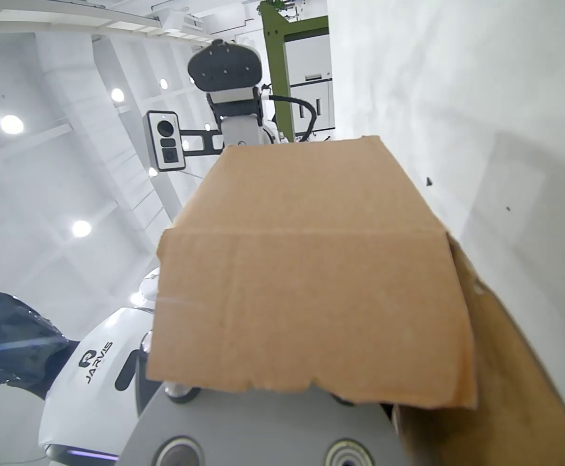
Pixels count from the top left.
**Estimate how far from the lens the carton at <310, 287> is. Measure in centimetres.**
6.1 centimetres

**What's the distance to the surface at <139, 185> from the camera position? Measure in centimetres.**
437.6 centimetres

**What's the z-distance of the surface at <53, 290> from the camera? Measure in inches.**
127.9 inches

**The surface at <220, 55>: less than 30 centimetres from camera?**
yes

